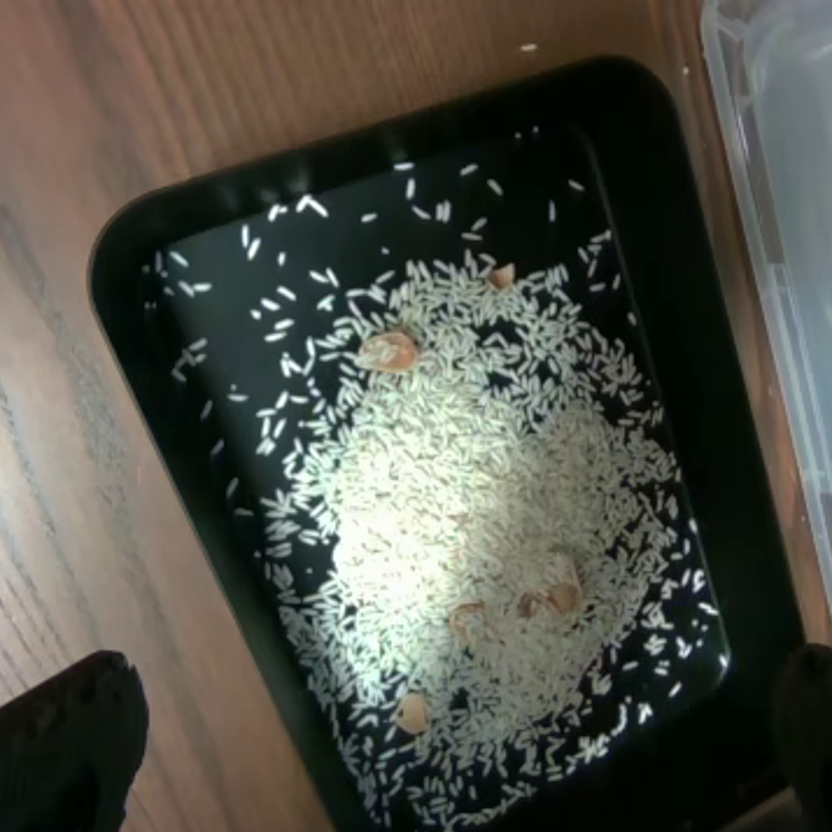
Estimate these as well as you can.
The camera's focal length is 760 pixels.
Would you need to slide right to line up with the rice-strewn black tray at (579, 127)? Yes.
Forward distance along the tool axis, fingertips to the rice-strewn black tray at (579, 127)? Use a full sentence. Along where the gripper points, the separation between its tips and the rice-strewn black tray at (579, 127) is 22.4 centimeters.
